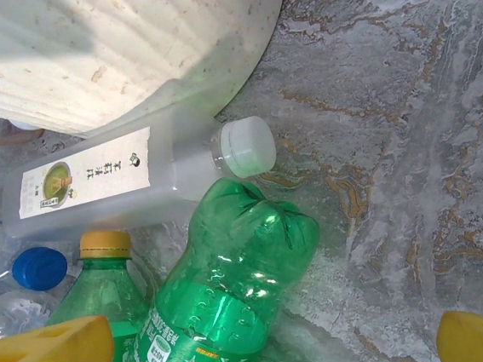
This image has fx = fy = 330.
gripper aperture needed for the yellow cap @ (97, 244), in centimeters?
1.6
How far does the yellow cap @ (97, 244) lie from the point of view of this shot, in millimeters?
205
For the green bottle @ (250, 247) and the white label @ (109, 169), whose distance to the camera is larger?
white label
